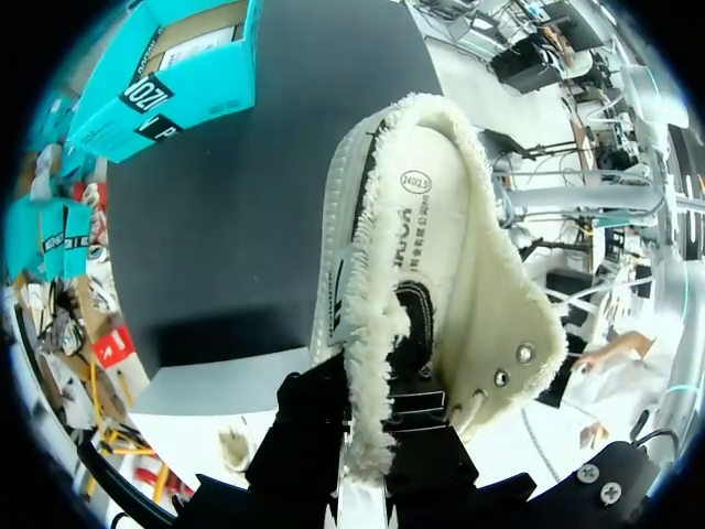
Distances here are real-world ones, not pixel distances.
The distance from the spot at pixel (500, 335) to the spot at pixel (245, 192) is 0.34 m.
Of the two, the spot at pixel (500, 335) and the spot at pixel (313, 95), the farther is the spot at pixel (313, 95).
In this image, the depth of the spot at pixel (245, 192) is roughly 0.30 m.
